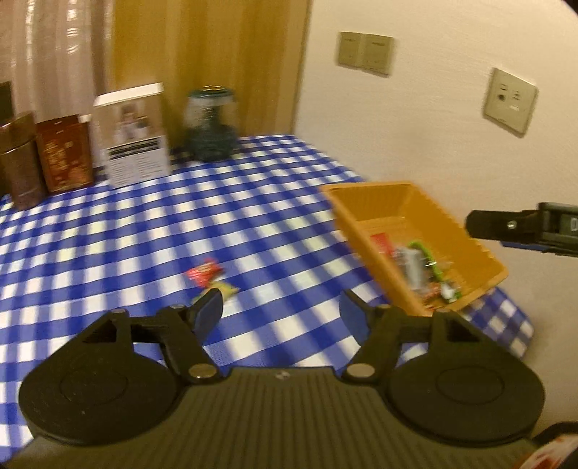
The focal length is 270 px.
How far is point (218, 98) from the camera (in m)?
0.510
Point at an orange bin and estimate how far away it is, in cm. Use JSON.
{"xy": [398, 210], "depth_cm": 49.0}
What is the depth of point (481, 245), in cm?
34.1
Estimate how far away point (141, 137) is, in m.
0.451
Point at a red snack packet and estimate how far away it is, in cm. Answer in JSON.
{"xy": [207, 271], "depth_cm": 32.8}
